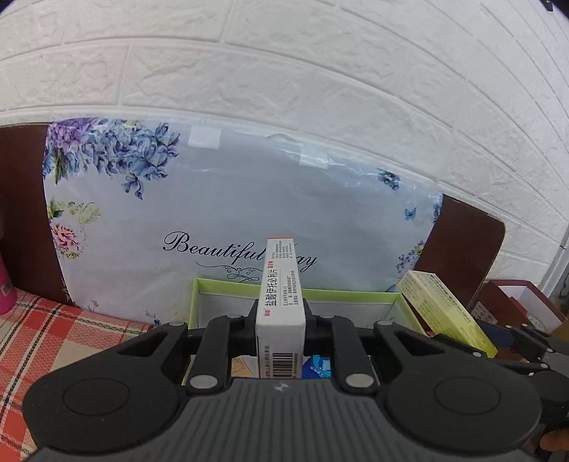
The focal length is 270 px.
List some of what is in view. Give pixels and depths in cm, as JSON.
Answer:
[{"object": "white box", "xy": [280, 302], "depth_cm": 10.4}, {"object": "tray", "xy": [248, 286], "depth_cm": 30.1}]

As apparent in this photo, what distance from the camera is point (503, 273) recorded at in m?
0.447

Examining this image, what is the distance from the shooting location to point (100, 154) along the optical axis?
21.1 centimetres

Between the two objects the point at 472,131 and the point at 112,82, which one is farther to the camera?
the point at 472,131

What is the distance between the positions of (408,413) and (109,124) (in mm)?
299

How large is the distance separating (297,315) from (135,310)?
30.4 centimetres

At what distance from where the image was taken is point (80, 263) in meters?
0.262

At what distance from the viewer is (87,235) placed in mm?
245

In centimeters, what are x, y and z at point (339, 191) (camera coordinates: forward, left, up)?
(27.1, -6.3, 5.2)

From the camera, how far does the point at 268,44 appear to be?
0.208 metres

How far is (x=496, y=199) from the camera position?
0.341m

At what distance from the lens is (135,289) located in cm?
29.5

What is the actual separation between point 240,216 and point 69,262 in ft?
0.767

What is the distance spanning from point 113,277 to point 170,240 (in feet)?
0.333

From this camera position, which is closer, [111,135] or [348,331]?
[348,331]

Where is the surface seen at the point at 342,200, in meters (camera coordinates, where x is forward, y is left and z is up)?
(0.277, -0.066, 0.043)

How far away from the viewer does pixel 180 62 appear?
0.666ft

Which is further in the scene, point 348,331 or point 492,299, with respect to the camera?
point 492,299
